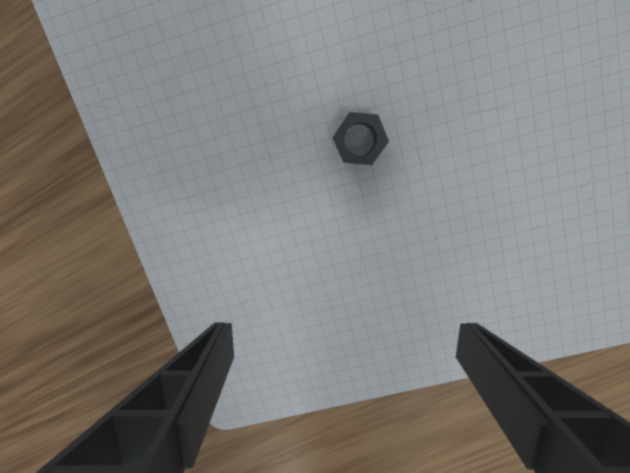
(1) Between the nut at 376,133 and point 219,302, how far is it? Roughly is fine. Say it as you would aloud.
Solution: Fourteen centimetres
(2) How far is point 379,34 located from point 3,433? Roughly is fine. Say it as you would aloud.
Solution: Thirty-seven centimetres
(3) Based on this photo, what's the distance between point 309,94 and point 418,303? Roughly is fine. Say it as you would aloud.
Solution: Fourteen centimetres
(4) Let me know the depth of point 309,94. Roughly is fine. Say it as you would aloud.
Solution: Eighteen centimetres
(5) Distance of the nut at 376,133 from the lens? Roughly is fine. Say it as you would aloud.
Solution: Seventeen centimetres
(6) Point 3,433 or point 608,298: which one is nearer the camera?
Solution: Point 608,298
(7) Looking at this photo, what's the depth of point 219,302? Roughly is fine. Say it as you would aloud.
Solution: Twenty-one centimetres
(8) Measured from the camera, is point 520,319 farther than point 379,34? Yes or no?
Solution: Yes
